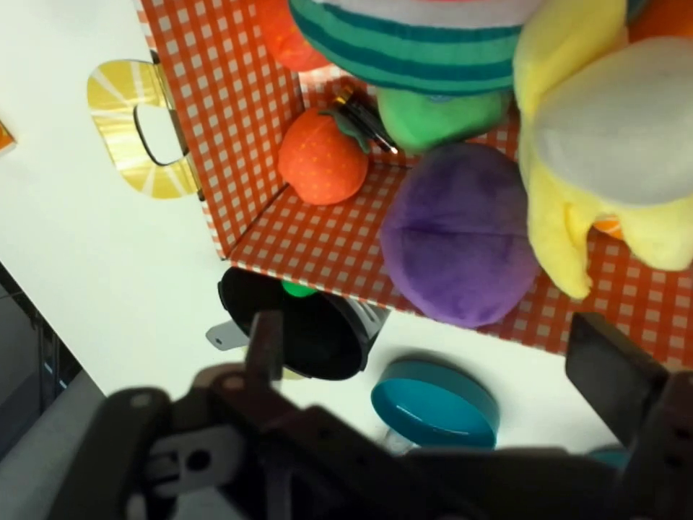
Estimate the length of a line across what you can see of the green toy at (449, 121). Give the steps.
True span ≈ 5.3 cm
Endpoints: (381, 119), (498, 123)
Span in the image = sqrt((498 - 381)^2 + (123 - 119)^2) = 117 px
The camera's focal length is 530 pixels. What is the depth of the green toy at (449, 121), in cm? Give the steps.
Depth = focal length * true span / span in the image = 530 * 5.3 / 117 = 24.0 cm
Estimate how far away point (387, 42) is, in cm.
18.8
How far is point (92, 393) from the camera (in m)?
1.790
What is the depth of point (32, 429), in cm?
173.7
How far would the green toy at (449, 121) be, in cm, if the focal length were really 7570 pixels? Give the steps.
Depth = focal length * true span / span in the image = 7570 * 5.3 / 117 = 342.9 cm
